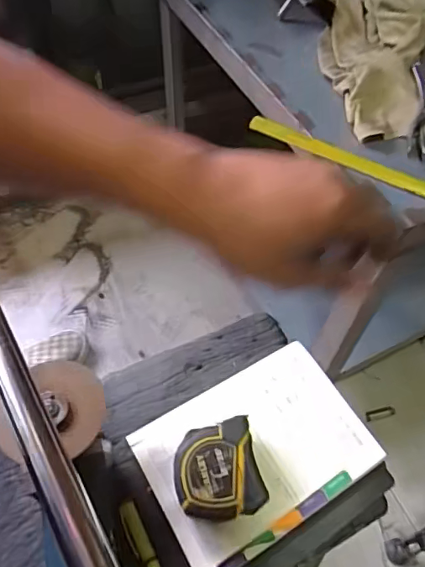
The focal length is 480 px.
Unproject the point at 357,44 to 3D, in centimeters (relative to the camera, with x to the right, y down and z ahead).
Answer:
(18.4, -30.4, 59.6)

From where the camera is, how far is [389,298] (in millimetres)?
851

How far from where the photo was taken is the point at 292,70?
61.9 centimetres

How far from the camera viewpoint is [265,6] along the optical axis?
67.3 cm

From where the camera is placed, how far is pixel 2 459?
0.478 m

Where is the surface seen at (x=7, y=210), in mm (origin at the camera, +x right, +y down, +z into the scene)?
(-484, -173, 1148)

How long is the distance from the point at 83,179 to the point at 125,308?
74.2 centimetres

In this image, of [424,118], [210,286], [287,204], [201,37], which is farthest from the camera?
[210,286]

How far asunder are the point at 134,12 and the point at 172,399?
39.41 inches

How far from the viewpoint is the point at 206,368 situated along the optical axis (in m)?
0.535

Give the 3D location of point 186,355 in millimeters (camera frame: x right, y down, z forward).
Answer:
(-29, 81, 543)

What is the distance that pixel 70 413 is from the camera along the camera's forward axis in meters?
0.415

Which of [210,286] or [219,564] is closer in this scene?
[219,564]

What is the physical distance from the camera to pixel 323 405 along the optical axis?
1.601 feet

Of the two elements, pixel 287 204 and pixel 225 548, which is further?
pixel 225 548

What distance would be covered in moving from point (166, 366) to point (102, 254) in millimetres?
623

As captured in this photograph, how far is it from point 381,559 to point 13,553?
0.595 metres

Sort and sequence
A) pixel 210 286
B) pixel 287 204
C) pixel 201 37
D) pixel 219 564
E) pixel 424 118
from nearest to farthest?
pixel 287 204, pixel 219 564, pixel 424 118, pixel 201 37, pixel 210 286

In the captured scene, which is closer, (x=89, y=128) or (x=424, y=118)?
(x=89, y=128)

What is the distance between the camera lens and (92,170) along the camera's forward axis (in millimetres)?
304

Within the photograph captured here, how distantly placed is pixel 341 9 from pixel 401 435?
0.728 meters

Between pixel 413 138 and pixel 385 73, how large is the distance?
0.088 meters

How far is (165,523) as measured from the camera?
0.453 meters
